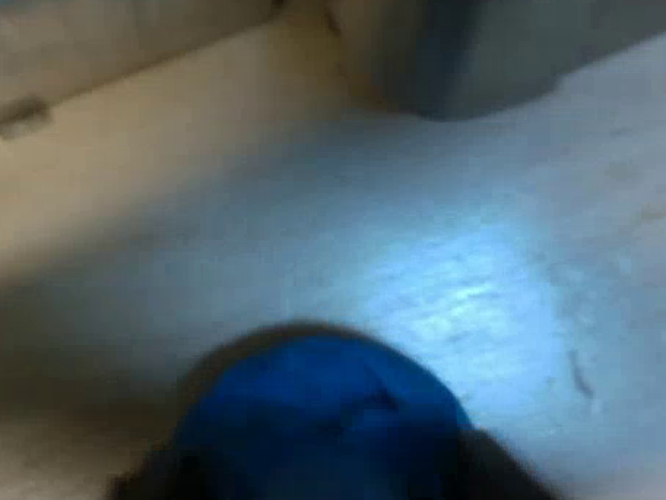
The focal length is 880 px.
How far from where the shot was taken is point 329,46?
0.139m

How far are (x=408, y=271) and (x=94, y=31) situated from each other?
0.201 ft

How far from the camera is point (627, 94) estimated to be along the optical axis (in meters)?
0.145

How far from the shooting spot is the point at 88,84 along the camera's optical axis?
0.422 ft

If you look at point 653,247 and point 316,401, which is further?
point 653,247

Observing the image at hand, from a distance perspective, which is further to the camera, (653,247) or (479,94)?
(653,247)

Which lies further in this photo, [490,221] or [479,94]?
[490,221]

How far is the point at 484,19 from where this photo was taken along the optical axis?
3.90 inches

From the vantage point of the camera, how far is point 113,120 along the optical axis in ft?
0.445

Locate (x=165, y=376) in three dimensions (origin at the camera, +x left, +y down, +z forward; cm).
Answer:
(2.6, 2.0, 13.7)

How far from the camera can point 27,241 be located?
0.442 ft

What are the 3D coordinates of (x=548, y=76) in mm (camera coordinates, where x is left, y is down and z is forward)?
(-28, -22, 118)

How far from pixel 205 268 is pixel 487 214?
1.79 inches

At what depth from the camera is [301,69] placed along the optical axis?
5.46 inches

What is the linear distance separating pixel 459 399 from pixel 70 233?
6.7 centimetres

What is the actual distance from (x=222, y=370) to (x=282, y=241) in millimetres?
22

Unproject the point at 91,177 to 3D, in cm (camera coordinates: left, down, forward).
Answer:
(3.7, -1.1, 13.6)

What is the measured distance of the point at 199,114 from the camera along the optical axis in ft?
0.450

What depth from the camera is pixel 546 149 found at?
0.471 ft

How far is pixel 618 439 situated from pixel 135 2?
0.332ft

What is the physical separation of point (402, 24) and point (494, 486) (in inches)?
2.09
